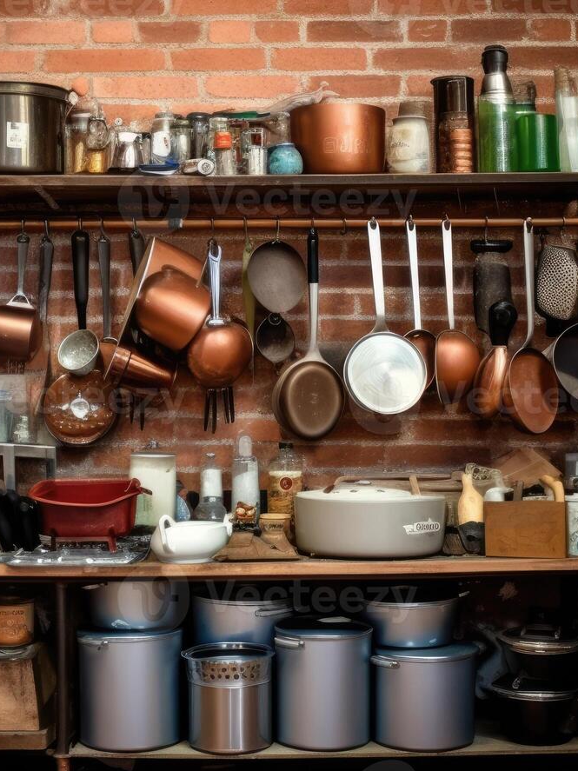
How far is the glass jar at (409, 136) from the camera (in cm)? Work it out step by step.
Endpoints: (409, 100), (409, 174)
Actual size ≈ 22.1 cm
Apparent size = 174 - 100 = 74 px
Focal length ≈ 1060 px
Distance from the camera = focal length × actual size / apparent size = 1060 × 22.1 / 74 = 316.6 cm
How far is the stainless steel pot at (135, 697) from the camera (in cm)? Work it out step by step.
Endpoints: (129, 632), (129, 752)
Actual size ≈ 33.4 cm
Apparent size = 752 - 632 = 120 px
Distance from the camera = focal length × actual size / apparent size = 1060 × 33.4 / 120 = 295.0 cm
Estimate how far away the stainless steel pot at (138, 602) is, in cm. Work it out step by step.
Endpoints: (89, 606), (189, 604)
Actual size ≈ 28.2 cm
Apparent size = √((189 - 89)² + (606 - 604)²) = 100 px
Distance from the camera = focal length × actual size / apparent size = 1060 × 28.2 / 100 = 298.9 cm
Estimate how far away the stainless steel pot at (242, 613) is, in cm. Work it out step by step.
Endpoints: (190, 611), (292, 613)
Actual size ≈ 29.1 cm
Apparent size = √((292 - 190)² + (613 - 611)²) = 102 px
Distance from the camera = focal length × actual size / apparent size = 1060 × 29.1 / 102 = 302.4 cm
